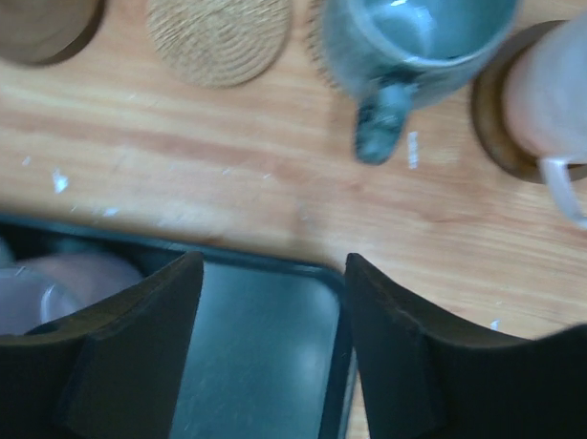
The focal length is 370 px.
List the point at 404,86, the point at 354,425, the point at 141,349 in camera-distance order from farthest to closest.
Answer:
the point at 354,425, the point at 404,86, the point at 141,349

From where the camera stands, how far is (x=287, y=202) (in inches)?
10.40

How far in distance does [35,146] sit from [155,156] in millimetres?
87

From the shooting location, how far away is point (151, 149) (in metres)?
0.26

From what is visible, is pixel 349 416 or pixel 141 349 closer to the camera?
pixel 141 349

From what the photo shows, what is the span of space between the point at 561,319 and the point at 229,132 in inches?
10.84

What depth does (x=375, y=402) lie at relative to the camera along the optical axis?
4.08 inches

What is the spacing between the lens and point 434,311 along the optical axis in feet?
0.29

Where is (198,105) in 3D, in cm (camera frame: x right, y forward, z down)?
(-6.7, 25.9, -8.0)

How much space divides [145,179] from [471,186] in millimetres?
232

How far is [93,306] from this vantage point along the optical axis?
90 mm

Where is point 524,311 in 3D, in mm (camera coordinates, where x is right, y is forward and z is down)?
(168, 271, 67)

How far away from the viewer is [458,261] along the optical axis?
0.879ft

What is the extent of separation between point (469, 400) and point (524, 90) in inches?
8.73

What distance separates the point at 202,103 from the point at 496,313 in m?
0.26

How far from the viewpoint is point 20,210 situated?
263mm

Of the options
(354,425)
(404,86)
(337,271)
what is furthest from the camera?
(354,425)

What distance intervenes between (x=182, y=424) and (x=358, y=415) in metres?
0.13

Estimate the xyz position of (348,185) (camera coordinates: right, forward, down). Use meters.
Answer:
(0.039, 0.264, -0.024)

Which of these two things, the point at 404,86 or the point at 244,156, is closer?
the point at 404,86

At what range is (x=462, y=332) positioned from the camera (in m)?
0.07

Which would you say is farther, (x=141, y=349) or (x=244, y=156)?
(x=244, y=156)

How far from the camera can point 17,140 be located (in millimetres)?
260
